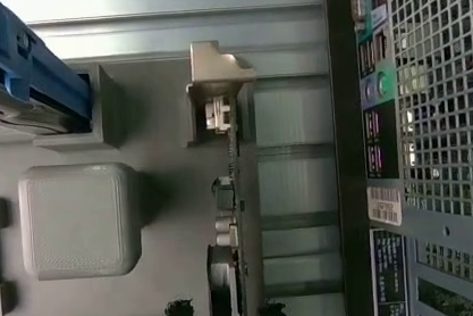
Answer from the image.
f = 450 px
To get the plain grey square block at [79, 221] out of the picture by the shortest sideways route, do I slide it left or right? left
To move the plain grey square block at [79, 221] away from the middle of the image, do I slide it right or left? left
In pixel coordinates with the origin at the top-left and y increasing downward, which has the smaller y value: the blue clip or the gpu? the blue clip
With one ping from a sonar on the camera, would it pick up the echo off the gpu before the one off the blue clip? no
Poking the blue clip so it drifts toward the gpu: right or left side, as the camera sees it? left
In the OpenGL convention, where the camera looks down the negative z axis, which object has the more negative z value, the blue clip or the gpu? the gpu
